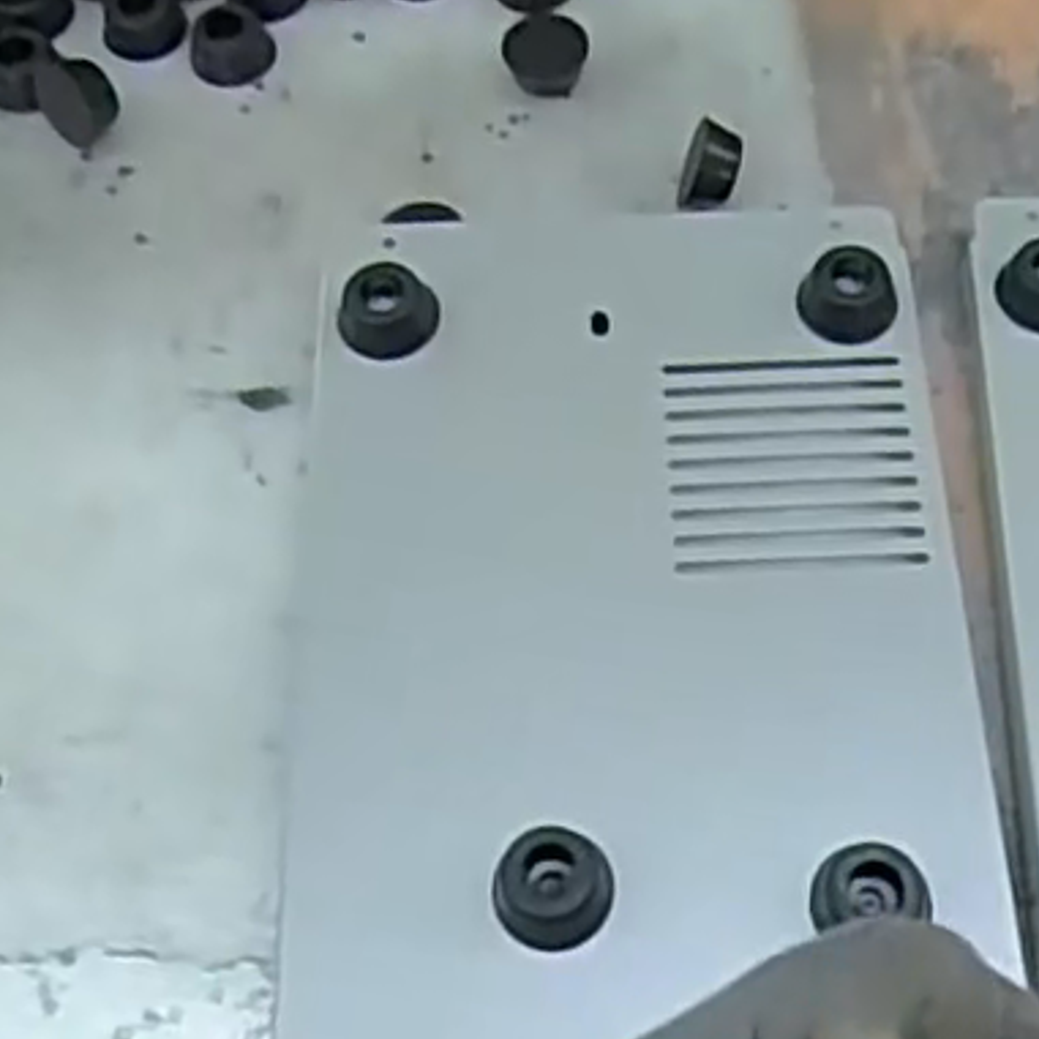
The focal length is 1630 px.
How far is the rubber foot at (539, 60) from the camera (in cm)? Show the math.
Endpoints: (501, 55), (589, 55)
Physical size ≈ 2.6 cm
Size in pixels = 589 - 501 = 88 px
Depth = focal length * physical size / size in pixels = 1630 * 2.6 / 88 = 48.2 cm
